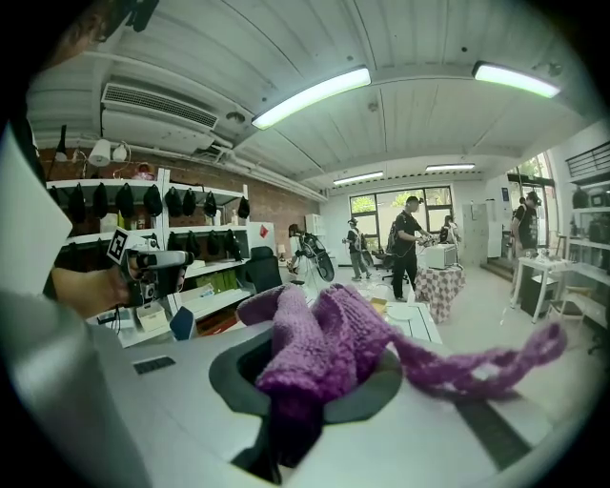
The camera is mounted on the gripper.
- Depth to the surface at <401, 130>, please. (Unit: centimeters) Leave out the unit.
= 198.9
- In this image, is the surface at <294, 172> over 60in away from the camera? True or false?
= True
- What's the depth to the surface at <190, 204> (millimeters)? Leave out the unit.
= 1258
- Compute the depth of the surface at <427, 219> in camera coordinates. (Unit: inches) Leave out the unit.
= 173.5
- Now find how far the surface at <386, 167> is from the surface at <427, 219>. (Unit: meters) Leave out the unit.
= 2.588
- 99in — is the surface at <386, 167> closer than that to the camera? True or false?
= False
